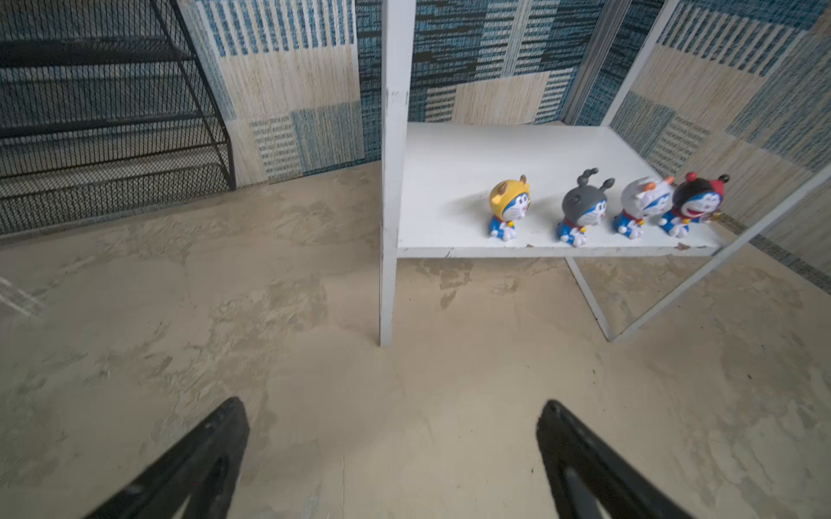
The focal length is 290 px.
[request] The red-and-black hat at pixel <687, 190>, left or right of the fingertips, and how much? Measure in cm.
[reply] right 23.3cm
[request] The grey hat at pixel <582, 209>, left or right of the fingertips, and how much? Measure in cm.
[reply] right 13.8cm
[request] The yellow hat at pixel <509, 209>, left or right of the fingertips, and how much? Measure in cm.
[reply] right 8.3cm
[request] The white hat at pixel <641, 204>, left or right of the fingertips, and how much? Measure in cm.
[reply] right 18.9cm
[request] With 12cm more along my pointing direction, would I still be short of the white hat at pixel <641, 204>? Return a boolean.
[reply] true
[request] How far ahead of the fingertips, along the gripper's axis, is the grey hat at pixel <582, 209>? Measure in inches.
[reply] roughly 5.5in
